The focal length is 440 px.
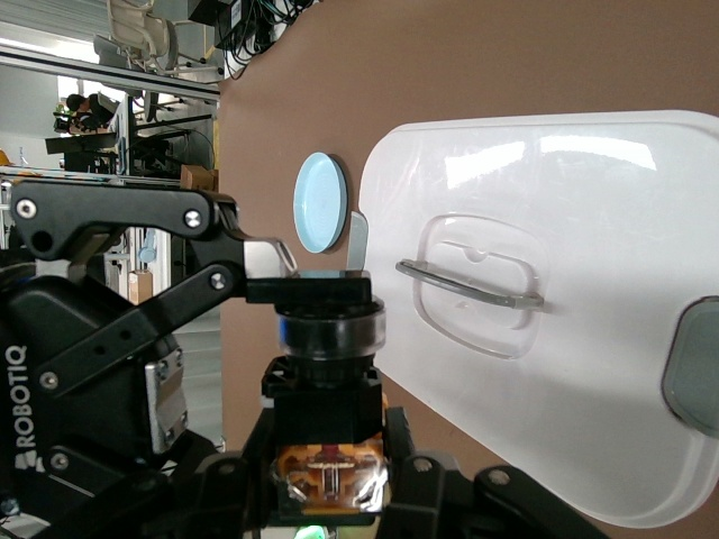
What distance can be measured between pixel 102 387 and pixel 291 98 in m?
0.90

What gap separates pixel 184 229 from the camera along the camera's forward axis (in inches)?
4.65

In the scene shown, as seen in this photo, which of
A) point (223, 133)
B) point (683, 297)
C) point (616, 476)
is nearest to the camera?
point (683, 297)

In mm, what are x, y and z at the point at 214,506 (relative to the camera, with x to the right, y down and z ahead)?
(-32, 52, 95)

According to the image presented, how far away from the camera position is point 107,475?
0.426ft

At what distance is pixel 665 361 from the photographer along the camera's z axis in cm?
21.9

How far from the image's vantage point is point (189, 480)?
4.72 inches

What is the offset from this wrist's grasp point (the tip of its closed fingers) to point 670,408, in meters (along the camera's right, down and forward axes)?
(0.167, 0.010, 0.054)

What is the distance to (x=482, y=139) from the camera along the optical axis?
12.41 inches

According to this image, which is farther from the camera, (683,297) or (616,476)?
(616,476)

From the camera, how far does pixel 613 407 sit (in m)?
0.24

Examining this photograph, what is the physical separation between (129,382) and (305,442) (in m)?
0.05

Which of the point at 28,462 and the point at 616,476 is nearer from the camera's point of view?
the point at 28,462

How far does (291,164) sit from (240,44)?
43.0cm

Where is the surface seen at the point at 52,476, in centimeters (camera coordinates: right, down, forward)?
(-9.6, 6.4, 13.4)

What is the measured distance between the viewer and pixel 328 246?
31.12 inches

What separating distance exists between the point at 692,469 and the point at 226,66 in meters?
1.39

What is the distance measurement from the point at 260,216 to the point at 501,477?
1062 mm

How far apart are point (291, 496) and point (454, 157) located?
0.28 metres

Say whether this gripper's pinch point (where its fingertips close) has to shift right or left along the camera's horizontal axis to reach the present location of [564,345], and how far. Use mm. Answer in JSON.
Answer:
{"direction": "right", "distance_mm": 136}

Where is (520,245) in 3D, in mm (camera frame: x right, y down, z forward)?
(108, -18, 295)

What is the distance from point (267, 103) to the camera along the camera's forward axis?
3.411ft

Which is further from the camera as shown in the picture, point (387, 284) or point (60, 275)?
point (387, 284)

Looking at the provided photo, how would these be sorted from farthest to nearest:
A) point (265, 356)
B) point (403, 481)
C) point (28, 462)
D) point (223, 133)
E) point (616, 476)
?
point (223, 133) → point (265, 356) → point (616, 476) → point (28, 462) → point (403, 481)

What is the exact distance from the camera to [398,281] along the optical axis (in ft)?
1.31

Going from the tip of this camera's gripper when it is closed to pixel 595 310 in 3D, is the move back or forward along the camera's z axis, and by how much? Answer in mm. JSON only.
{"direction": "forward", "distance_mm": 85}

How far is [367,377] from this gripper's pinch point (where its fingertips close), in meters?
0.05
